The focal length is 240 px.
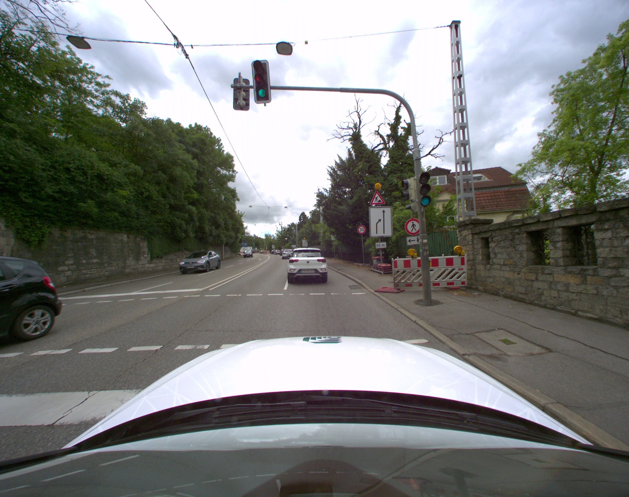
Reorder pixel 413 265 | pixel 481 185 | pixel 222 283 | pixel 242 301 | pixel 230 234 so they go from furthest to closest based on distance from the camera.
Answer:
pixel 230 234 > pixel 481 185 > pixel 222 283 > pixel 413 265 > pixel 242 301

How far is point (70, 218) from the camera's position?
457 inches

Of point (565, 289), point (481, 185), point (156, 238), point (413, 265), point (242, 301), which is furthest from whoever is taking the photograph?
point (481, 185)

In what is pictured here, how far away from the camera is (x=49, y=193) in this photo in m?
9.97

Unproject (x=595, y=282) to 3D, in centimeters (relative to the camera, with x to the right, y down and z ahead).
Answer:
(456, 57, 388)

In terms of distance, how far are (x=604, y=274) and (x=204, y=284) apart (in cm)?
1177

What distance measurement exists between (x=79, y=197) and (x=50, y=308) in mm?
10651

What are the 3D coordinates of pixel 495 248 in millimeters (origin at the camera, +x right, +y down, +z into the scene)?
(4501, 27, 5985)

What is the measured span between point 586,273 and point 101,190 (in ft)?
62.6

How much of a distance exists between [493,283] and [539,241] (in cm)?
141

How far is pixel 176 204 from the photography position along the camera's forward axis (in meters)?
20.6

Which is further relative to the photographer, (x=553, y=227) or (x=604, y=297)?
(x=553, y=227)

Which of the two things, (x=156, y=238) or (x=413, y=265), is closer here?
(x=413, y=265)

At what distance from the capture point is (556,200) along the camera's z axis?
1052 cm

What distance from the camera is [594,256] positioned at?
3.90 meters

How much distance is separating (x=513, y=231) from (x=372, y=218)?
24.4 feet

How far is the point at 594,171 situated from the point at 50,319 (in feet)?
60.1

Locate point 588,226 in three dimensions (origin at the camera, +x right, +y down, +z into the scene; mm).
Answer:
(4569, -350, 3995)

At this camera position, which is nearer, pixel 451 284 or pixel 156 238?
pixel 451 284

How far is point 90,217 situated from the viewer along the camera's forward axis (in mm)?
12596

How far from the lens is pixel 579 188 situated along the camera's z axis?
9789mm

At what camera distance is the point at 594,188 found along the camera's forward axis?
422 inches

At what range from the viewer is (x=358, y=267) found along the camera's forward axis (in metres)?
15.7
